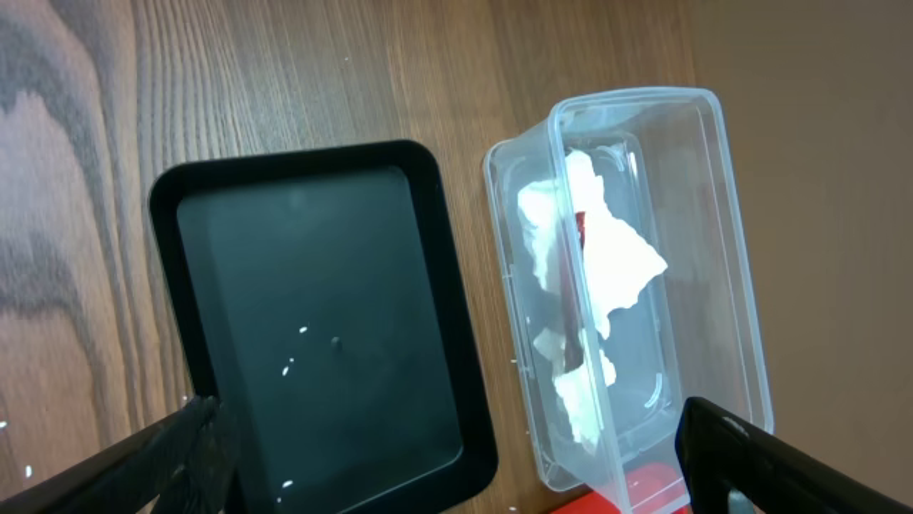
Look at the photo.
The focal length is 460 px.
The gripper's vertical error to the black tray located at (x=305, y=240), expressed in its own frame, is 6.6 cm down.
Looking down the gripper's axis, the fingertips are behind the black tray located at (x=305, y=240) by 24.0 cm.
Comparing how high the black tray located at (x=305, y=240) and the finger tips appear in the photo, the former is higher.
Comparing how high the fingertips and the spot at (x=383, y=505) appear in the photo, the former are higher.
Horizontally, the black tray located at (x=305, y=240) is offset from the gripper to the left.
